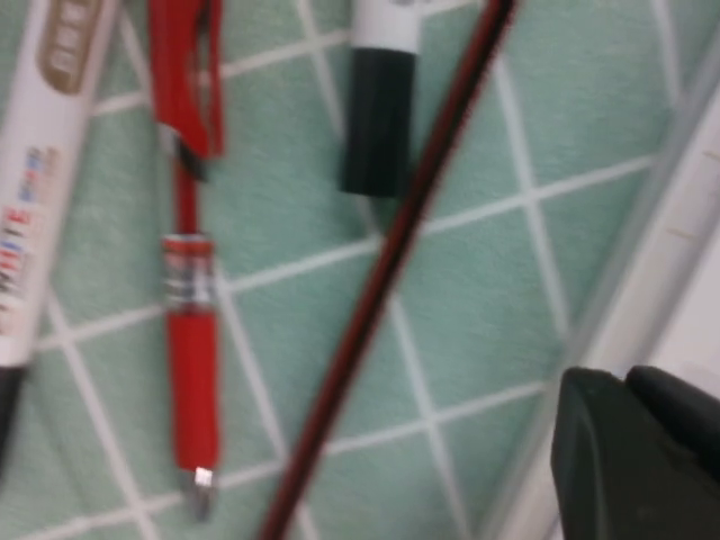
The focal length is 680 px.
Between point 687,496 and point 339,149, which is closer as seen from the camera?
point 687,496

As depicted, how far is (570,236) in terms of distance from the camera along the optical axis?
6.33 inches

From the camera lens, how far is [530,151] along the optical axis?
0.157m

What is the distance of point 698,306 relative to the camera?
156mm

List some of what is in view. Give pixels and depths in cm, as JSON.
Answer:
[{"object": "green checked cloth", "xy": [495, 271], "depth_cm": 16.2}, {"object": "pen", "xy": [388, 264], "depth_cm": 16.1}]

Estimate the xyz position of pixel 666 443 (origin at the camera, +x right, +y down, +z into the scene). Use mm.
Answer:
(39, 21, 86)

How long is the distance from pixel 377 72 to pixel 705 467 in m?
0.100

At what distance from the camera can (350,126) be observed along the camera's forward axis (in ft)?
0.496

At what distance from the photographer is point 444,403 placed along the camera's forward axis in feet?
0.552

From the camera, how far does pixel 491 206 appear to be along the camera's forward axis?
15.9cm

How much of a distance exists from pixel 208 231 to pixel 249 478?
0.063m

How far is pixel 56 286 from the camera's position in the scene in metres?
0.161

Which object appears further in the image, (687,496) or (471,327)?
(471,327)

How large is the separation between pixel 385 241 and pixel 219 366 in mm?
50

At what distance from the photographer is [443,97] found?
6.08 inches

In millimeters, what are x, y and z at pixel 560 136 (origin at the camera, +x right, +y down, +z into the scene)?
(47, -32, 156)

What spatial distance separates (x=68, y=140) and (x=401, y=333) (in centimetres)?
8.8

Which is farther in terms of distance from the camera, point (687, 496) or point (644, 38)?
point (644, 38)
